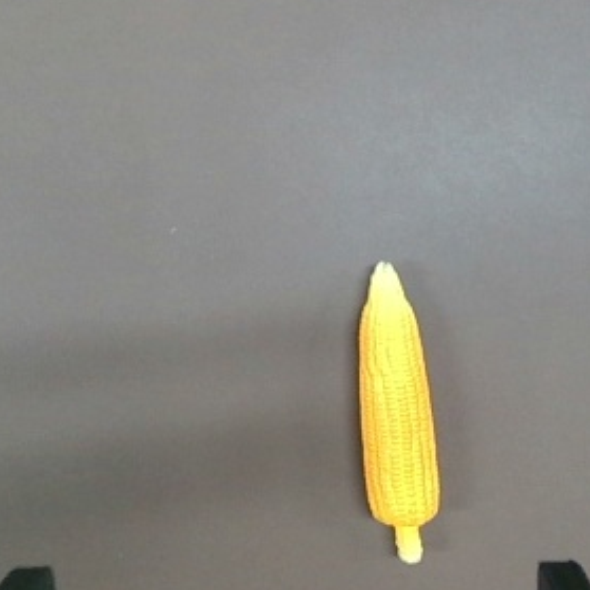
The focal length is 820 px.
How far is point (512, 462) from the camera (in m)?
0.589
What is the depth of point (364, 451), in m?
0.563
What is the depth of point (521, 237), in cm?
57.7
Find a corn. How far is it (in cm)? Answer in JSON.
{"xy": [394, 379], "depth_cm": 54.6}
